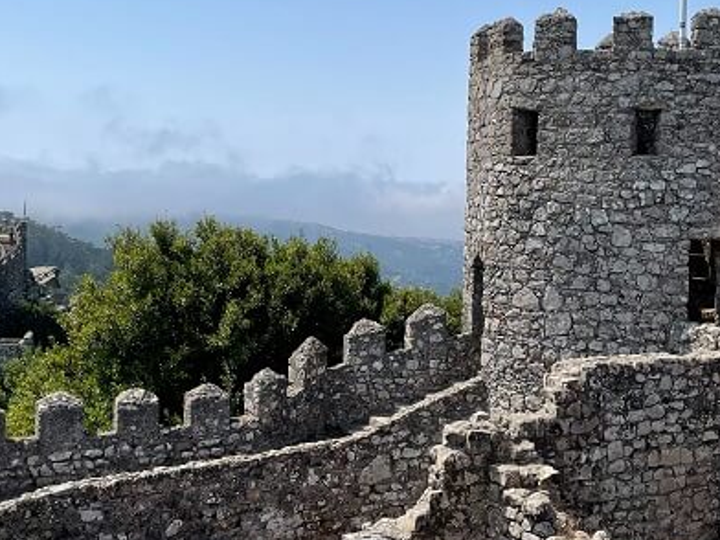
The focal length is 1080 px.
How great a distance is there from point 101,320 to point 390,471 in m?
9.50

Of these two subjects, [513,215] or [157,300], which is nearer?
[513,215]

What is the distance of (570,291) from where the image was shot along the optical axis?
14.1m

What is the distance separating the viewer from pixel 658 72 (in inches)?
539

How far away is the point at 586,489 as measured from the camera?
450 inches

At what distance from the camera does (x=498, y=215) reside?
14649 millimetres

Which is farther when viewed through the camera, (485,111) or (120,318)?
(120,318)

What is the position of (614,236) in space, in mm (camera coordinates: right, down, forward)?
(3287, -439, 13833)

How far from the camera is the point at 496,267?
14.7 metres

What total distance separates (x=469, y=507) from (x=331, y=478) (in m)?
3.76

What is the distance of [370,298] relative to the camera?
24730 mm

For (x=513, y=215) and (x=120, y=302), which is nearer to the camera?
(x=513, y=215)

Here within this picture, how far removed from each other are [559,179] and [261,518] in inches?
225

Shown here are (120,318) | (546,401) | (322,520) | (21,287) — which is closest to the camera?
(546,401)

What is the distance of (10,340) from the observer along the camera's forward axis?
53990 mm

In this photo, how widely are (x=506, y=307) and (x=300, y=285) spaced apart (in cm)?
845

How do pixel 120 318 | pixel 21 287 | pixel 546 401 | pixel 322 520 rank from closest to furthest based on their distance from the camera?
pixel 546 401
pixel 322 520
pixel 120 318
pixel 21 287

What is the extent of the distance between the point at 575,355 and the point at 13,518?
707 centimetres

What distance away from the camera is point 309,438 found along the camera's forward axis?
1584 centimetres

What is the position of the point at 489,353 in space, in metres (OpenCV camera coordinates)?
(1.81, 1.16, 15.11)

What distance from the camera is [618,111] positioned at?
13.8 m

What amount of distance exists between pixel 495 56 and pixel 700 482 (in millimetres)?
6297

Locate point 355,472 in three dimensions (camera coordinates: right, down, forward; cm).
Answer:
(-5, 264, 1435)
